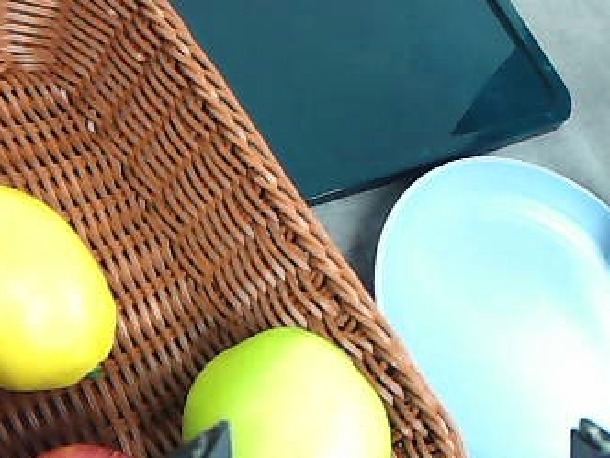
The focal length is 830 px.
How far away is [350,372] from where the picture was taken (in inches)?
11.12

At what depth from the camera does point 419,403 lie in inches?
12.11

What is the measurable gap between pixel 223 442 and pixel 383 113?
14.59 inches

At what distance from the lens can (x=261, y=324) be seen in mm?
339

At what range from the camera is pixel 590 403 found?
417mm

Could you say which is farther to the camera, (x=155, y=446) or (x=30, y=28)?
(x=30, y=28)

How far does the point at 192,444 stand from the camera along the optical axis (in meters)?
0.102

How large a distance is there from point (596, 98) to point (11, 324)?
421 millimetres

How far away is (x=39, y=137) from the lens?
14.47 inches

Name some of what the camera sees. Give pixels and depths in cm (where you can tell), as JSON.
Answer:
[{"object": "green pear", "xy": [289, 447]}, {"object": "lemon", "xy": [6, 286], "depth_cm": 27.6}]

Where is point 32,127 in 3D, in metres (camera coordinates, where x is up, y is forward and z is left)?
(0.042, 0.369, 0.113)

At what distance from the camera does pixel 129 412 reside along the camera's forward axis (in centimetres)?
31.9

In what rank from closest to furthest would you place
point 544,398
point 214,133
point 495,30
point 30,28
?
point 214,133, point 30,28, point 544,398, point 495,30

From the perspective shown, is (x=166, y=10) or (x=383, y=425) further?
(x=166, y=10)

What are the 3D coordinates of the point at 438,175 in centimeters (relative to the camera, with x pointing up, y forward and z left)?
(2.8, 43.8, -7.0)

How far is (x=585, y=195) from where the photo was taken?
468mm

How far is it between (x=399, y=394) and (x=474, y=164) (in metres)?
0.178

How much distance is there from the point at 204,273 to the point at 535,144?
25.0 cm
